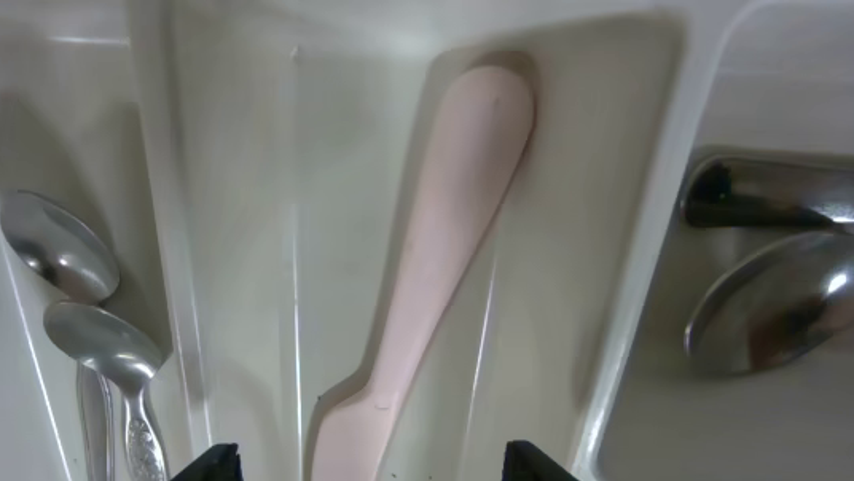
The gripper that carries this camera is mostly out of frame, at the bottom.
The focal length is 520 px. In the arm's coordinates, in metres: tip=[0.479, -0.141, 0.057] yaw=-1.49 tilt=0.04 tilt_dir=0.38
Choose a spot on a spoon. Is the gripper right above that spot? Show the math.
Spoon: at (805, 287)
Spot straight below the gripper: (377, 318)
Gap right in the image ≈ 0.104 m
Gap up in the image ≈ 0.020 m
Image right, in the arm's axes = (cos(yaw), sin(yaw)) = (cos(-1.49), sin(-1.49)) = (0.081, -0.997)
Image up, in the arm's axes = (-sin(yaw), cos(yaw)) = (0.997, 0.081)
Move = gap right · image right + gap up · image up = 0.104 · (0.081, -0.997) + 0.020 · (0.997, 0.081) = (0.028, -0.102) m
Target = tip + move = (0.479, -0.141) + (0.028, -0.102) = (0.507, -0.243) m
Length of the move = √(0.028² + (-0.102)²) = 0.106 m
Lined up (within 0.02 m)? 0.106 ≥ 0.02, so no
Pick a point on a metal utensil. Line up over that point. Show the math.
Metal utensil: at (96, 336)
Spot straight below the gripper: (377, 318)
Gap right in the image ≈ -0.079 m
Gap up in the image ≈ -0.003 m
Image right, in the arm's axes = (cos(yaw), sin(yaw)) = (cos(-1.49), sin(-1.49)) = (0.081, -0.997)
Image up, in the arm's axes = (-sin(yaw), cos(yaw)) = (0.997, 0.081)
Move = gap right · image right + gap up · image up = -0.079 · (0.081, -0.997) + (-0.003) · (0.997, 0.081) = (-0.009, 0.079) m
Target = tip + move = (0.479, -0.141) + (-0.009, 0.079) = (0.470, -0.062) m
Length of the move = √((-0.009)² + 0.079²) = 0.080 m
Lined up to begin with (within 0.02 m)? 0.080 ≥ 0.02, so no
